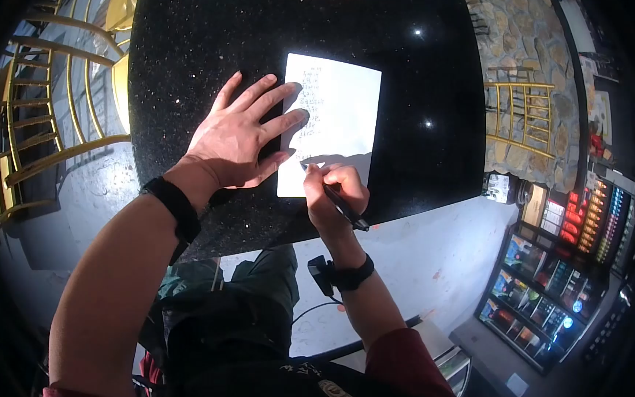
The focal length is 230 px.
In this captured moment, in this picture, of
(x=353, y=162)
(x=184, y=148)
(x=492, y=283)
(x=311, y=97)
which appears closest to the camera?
(x=184, y=148)

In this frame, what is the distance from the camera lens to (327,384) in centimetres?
18.5

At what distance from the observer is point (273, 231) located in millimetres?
342

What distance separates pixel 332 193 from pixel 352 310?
0.204 metres

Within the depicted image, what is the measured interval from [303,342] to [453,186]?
1.749 metres

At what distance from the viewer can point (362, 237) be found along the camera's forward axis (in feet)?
4.809

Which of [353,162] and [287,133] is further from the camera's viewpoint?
[353,162]

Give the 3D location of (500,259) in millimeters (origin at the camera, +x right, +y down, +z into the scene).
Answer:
(2596, 820, 2306)

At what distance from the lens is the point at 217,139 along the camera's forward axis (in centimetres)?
24.2

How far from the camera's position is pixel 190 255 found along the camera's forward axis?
306 mm

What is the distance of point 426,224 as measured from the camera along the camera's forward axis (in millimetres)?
1592

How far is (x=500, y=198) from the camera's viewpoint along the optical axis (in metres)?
1.565

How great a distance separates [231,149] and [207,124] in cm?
5.2

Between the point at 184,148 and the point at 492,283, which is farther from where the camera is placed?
the point at 492,283

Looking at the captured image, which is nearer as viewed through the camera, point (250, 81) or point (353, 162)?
point (250, 81)

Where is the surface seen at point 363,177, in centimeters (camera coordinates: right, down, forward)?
(7.6, -3.5, 36.5)

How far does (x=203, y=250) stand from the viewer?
12.26 inches

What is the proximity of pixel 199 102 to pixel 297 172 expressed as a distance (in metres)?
0.174

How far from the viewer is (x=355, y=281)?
0.325 meters

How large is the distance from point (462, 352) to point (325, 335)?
1.361 metres

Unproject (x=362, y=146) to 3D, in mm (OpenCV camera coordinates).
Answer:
(72, -83, 346)

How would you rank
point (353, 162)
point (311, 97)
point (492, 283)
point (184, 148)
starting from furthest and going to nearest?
point (492, 283)
point (353, 162)
point (311, 97)
point (184, 148)

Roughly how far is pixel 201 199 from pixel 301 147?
158 mm
